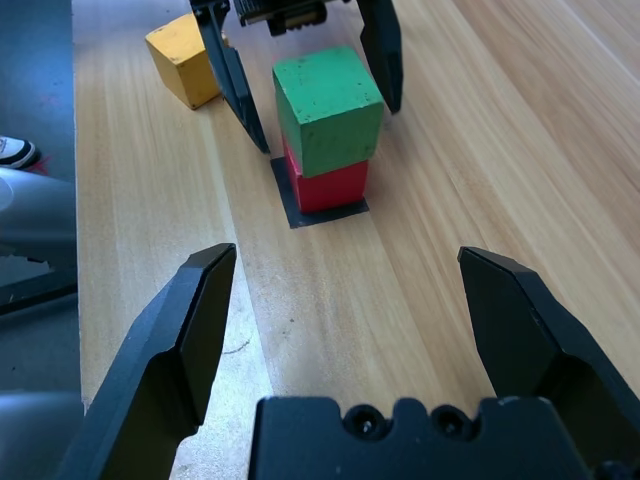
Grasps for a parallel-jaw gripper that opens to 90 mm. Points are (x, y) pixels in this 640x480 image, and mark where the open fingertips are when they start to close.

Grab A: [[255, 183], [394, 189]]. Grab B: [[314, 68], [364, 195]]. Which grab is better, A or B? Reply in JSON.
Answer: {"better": "B", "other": "slips"}

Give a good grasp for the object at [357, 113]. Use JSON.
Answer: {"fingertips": [[262, 129], [390, 132]]}

